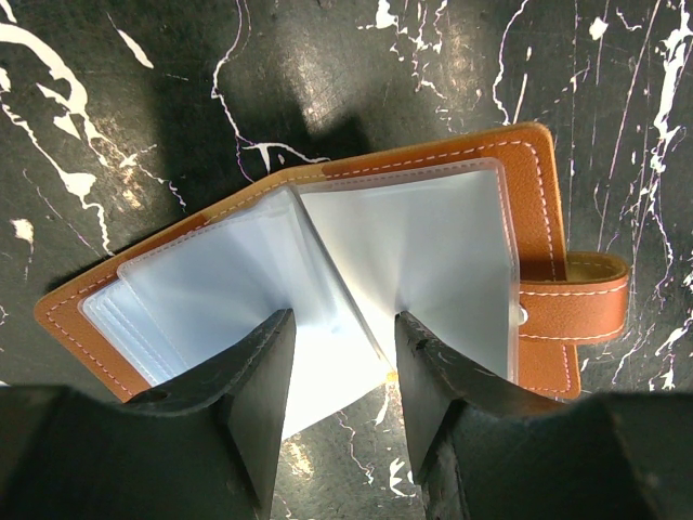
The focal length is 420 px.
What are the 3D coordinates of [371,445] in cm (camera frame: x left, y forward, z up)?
(-1.2, 20.8, -9.0)

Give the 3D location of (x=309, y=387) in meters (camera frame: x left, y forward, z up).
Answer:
(0.015, 0.161, -0.047)

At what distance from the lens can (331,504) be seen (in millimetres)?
221

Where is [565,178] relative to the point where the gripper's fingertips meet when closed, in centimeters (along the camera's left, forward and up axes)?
(-8.7, 1.6, 5.3)

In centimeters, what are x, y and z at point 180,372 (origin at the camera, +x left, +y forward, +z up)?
(5.5, 13.8, -3.5)

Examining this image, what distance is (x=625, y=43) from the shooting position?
0.475ft

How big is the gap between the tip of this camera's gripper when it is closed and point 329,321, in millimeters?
5

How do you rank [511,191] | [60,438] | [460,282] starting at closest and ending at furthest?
[60,438]
[511,191]
[460,282]

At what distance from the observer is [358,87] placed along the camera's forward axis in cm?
12.6

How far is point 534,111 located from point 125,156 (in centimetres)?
13.3

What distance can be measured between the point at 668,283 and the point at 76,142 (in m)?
0.264

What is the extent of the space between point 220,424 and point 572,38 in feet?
0.511

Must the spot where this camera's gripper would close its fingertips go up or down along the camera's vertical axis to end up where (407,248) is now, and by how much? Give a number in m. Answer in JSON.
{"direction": "up", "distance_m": 0.024}

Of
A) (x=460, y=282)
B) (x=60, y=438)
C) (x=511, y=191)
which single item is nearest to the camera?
(x=60, y=438)

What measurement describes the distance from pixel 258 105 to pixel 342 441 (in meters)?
0.154

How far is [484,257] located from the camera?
113mm

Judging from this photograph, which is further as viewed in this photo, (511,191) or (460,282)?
(460,282)

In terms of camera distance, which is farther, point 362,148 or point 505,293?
point 362,148

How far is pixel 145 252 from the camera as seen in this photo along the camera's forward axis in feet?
0.411

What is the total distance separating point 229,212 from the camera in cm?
12.9

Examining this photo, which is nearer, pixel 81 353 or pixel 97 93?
pixel 97 93

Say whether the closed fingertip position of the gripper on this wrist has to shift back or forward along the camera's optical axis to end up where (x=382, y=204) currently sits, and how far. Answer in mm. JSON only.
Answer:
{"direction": "back", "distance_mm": 34}

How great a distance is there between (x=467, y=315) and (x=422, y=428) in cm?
4.7

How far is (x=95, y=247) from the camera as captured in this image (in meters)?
0.126

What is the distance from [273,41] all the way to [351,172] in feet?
0.136

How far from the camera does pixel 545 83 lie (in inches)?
5.64

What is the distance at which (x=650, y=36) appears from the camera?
14.6 centimetres
